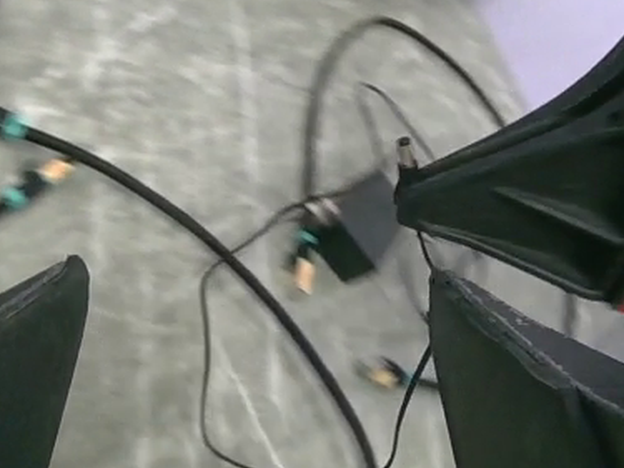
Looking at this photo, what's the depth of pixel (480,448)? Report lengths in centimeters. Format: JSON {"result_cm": 11.4}
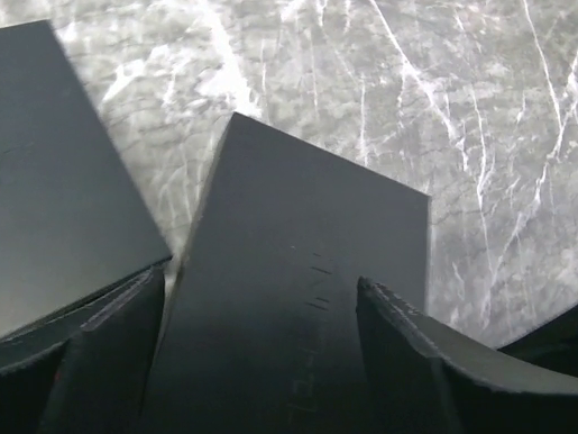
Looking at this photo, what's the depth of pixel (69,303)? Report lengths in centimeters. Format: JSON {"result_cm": 13.5}
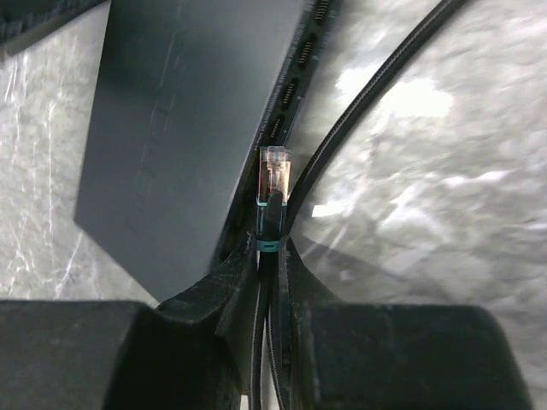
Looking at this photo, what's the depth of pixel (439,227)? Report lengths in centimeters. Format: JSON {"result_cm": 12.0}
